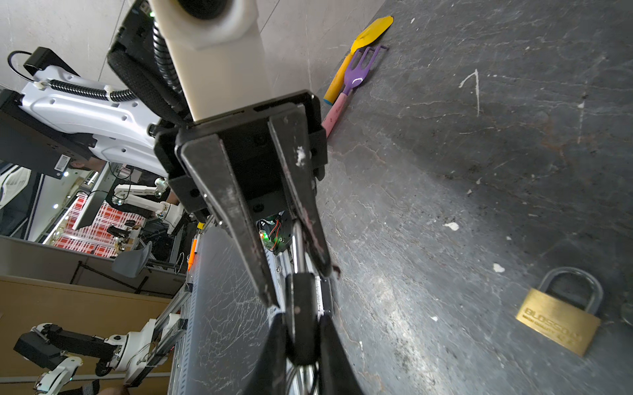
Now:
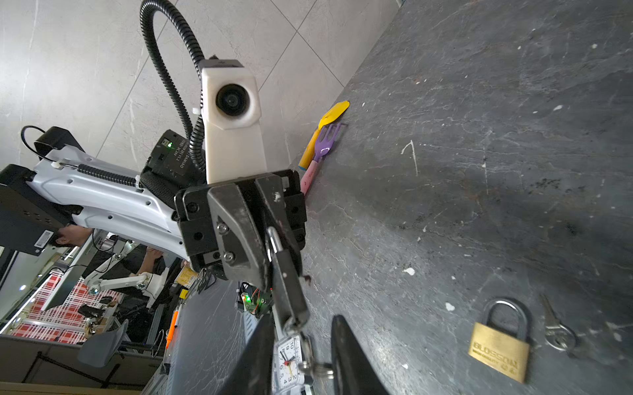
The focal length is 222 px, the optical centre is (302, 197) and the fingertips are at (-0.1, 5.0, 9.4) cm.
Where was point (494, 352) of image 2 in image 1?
[551, 321]
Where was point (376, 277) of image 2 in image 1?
[410, 229]
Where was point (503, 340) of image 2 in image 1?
[566, 311]
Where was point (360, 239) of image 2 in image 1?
[393, 186]
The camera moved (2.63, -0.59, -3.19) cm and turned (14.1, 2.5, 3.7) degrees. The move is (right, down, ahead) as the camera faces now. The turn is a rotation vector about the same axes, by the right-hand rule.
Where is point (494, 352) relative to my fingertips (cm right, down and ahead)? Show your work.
In image 1: (551, 321)
Lens distortion: small
Corrected for the turn = (551, 321) rotated by (-14.1, -2.5, -3.7) degrees = (581, 376)
Disparity in x = 581 - 494 = 87 px
Pixels from centre = 581 - 302 = 279 px
Depth = (focal length * move right - pixels from centre * move ahead) / disparity = (222 * 2.63 - 279 * (-3.19)) / 87 = (583.86 - (-890.01)) / 87 = 1473.87 / 87 = 16.9 cm
Right of the camera: about 14.7 cm
Down from the camera: about 11.0 cm
Offset = (right, down, depth) - fingertips = (14.7, 11.0, 16.9) - (-0.1, 5.0, 9.4) = (14.8, 6.0, 7.5) cm
If I closed now, would that point be between the fingertips? no
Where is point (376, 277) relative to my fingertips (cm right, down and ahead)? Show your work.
In image 1: (410, 229)
Lens distortion: small
Corrected for the turn = (410, 229) rotated by (-14.1, -2.5, -3.7) degrees = (408, 279)
Disparity in x = 408 - 376 = 32 px
Pixels from centre = 408 - 302 = 106 px
Depth = (focal length * move right - pixels from centre * move ahead) / disparity = (222 * 2.63 - 106 * (-3.19)) / 32 = (583.86 - (-338.14)) / 32 = 922 / 32 = 28.8 cm
Right of the camera: about 9.7 cm
Down from the camera: about 9.8 cm
Offset = (right, down, depth) - fingertips = (9.7, 9.8, 28.8) - (-0.1, 5.0, 9.4) = (9.8, 4.8, 19.4) cm
If I closed now, would that point be between the fingertips? no
